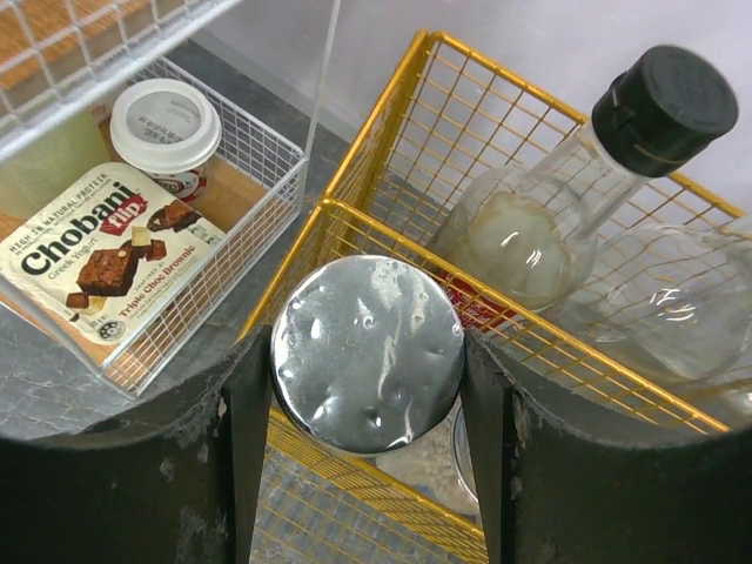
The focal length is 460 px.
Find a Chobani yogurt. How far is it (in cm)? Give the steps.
Pixel: (166, 126)
Opposite edges: (120, 95), (209, 160)
Span in pixels = sqrt((209 - 120)^2 + (160 - 95)^2) = 110 px
Real span: about 7.2 cm
Distance from the camera = focal length * real span / span in pixels = 460 * 7.2 / 110 = 30.1 cm
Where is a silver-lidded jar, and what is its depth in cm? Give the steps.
Pixel: (369, 340)
Opposite edges: (367, 255), (367, 455)
Span in pixels = 455 - 255 = 200 px
Real span: about 5.6 cm
Distance from the camera = focal length * real span / span in pixels = 460 * 5.6 / 200 = 12.9 cm
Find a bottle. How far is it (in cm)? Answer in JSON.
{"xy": [521, 229], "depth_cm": 18.2}
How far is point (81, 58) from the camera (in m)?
0.124
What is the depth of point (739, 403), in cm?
19.0
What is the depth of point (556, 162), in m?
0.159
